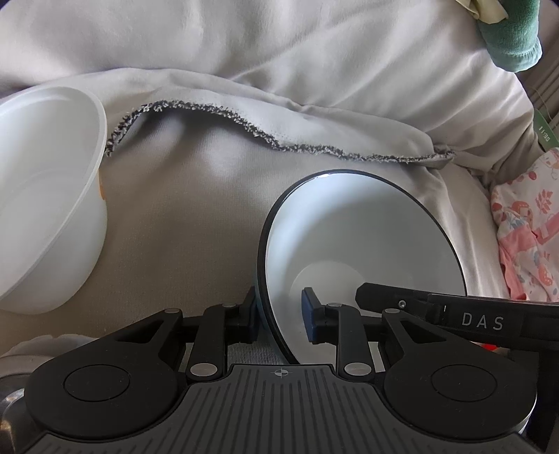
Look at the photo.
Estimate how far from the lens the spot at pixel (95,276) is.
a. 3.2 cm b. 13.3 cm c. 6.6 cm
b

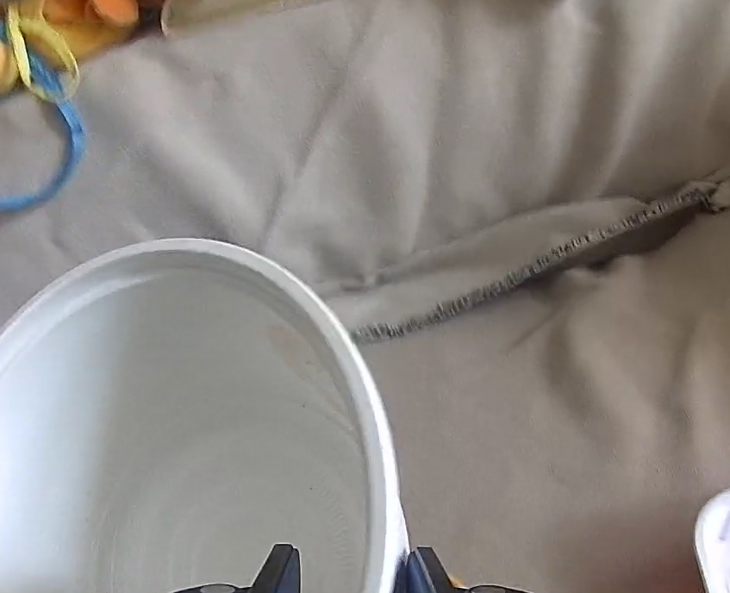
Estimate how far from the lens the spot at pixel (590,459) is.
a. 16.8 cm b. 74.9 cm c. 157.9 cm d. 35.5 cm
d

